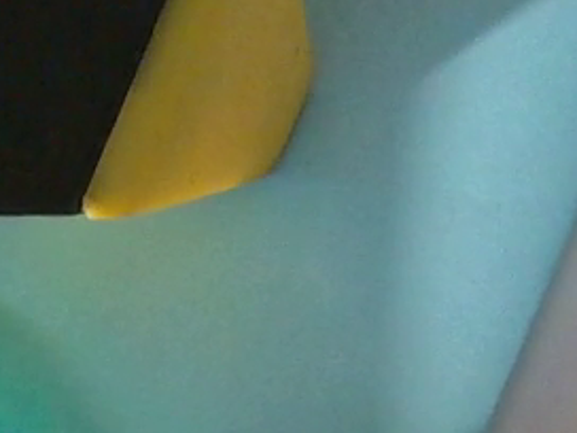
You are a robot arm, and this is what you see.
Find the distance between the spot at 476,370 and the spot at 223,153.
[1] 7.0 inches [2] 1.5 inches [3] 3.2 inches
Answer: 2
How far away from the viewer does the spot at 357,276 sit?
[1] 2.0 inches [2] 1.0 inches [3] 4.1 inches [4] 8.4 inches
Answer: 3
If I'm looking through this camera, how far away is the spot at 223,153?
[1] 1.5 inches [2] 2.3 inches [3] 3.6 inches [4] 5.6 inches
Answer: 3
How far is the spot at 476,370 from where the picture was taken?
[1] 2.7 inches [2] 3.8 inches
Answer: 2
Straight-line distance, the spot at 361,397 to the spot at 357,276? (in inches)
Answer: 0.6 inches
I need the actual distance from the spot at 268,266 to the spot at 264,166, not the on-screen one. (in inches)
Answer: 0.5 inches
